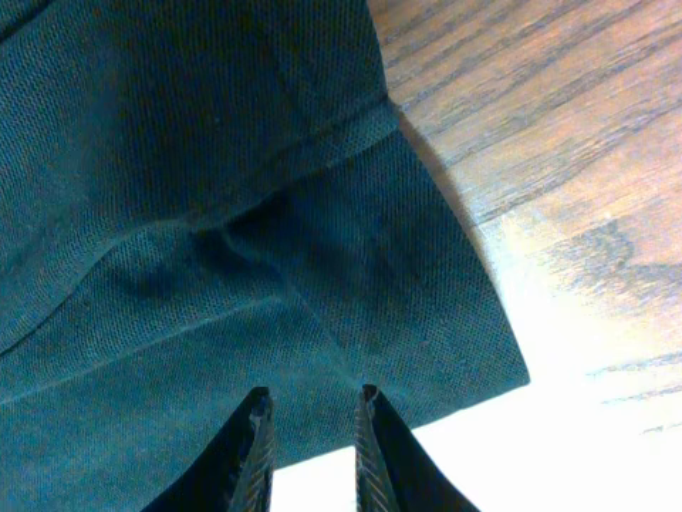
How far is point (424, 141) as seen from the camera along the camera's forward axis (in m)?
0.11

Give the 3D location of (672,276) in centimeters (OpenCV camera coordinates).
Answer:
(8.9, 0.6, 12.8)

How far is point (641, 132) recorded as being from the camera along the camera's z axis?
4.30 inches

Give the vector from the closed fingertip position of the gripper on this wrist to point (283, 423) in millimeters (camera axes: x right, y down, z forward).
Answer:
(-13, 18, 48)

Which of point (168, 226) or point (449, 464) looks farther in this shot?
point (449, 464)

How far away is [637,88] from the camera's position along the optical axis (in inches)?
4.12

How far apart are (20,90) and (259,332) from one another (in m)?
0.08

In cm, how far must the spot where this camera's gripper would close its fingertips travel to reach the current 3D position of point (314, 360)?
3.6

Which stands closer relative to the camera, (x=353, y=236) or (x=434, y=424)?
(x=353, y=236)

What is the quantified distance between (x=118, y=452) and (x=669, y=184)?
17.5 centimetres

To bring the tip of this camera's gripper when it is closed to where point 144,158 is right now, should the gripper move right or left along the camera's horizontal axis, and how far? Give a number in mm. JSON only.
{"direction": "left", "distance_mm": 39}

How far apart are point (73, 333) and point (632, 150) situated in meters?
0.15

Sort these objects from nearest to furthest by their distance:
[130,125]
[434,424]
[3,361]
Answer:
1. [130,125]
2. [3,361]
3. [434,424]

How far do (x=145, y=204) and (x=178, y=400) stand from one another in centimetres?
6.4

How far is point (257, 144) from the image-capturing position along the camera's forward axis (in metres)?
0.10

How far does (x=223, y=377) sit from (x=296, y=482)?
0.06 metres

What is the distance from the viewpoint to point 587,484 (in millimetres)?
166

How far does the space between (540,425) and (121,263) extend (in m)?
0.14

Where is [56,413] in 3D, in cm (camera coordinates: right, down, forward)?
(-8.8, 4.9, 13.7)

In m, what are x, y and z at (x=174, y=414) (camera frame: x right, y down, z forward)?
(-0.051, 0.048, 0.137)

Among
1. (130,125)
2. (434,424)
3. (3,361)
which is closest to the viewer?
(130,125)

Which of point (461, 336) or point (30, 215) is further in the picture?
point (461, 336)

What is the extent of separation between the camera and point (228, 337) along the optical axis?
0.415 ft

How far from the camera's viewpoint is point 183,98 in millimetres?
97

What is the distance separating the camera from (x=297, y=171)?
0.11m

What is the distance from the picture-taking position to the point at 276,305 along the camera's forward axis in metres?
0.12

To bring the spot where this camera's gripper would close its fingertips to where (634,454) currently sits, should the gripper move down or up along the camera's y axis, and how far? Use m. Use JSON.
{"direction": "down", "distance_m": 0.032}
